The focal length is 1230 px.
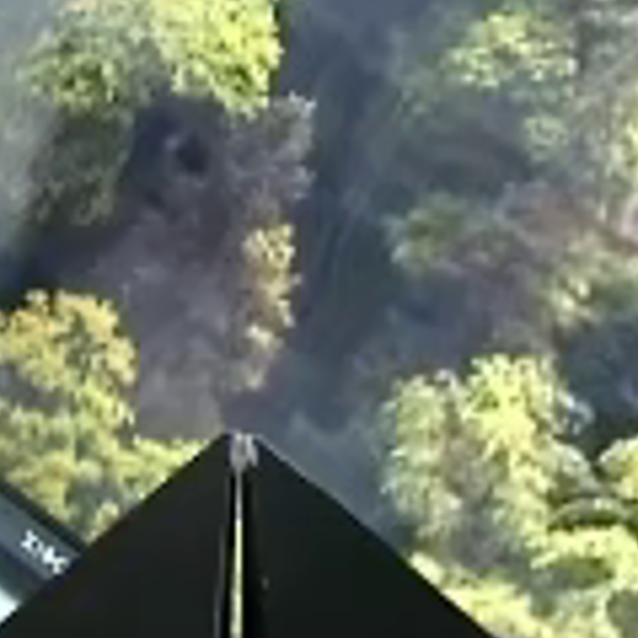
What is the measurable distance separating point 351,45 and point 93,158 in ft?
0.301

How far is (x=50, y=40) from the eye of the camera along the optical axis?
0.405m

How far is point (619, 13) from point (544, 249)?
67 mm

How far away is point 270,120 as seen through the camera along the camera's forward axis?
379mm

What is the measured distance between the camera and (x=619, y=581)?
332 millimetres

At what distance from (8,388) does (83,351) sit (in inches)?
1.21

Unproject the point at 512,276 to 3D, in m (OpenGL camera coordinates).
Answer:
(0.054, 0.012, -0.352)

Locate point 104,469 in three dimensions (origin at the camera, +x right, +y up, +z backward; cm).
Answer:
(-6.9, -4.8, -38.9)

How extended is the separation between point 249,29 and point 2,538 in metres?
0.183

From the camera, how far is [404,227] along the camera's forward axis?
364 mm

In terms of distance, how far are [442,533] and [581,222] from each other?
0.313 ft

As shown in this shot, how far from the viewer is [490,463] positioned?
0.349m

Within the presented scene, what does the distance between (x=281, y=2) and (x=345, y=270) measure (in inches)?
3.39

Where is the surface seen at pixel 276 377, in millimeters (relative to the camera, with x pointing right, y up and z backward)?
(-13, -18, -373)

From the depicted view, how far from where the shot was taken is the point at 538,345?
348mm

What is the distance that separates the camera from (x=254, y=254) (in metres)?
0.379

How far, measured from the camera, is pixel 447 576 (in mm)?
349

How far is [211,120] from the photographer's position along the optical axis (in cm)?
38.5
